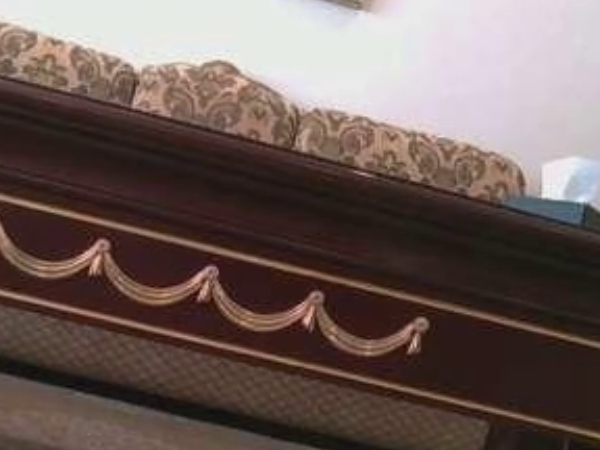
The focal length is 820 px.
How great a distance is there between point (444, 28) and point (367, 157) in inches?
26.88

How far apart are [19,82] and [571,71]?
2.654m

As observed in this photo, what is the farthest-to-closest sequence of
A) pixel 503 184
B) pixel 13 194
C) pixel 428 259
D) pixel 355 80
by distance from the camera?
pixel 355 80 → pixel 503 184 → pixel 428 259 → pixel 13 194

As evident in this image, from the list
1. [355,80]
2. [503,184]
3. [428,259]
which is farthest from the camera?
[355,80]

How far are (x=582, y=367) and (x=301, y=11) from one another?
224.8 cm

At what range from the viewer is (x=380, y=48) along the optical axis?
2.974m

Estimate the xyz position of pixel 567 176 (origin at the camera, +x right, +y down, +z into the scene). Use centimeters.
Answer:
(38.1, -6.5, 128.3)

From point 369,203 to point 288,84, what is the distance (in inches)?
84.97

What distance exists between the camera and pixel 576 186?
1271 mm

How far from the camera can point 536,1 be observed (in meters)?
3.076

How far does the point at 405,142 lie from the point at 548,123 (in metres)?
0.662

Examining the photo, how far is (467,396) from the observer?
2.798 feet

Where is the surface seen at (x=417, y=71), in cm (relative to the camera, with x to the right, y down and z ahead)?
(38.7, -51.4, 299.6)

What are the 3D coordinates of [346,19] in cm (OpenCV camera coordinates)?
(14.4, -68.8, 295.5)

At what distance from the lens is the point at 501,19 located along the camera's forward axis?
120.16 inches

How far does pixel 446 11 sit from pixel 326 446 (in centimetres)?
165.9

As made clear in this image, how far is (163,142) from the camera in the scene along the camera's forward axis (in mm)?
765

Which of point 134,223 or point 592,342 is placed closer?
point 134,223

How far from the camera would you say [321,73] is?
9.633 feet

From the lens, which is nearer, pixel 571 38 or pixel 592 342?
pixel 592 342

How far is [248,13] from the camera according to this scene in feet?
9.492

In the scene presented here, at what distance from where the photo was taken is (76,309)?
2.536 ft

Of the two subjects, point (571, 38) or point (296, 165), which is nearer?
point (296, 165)
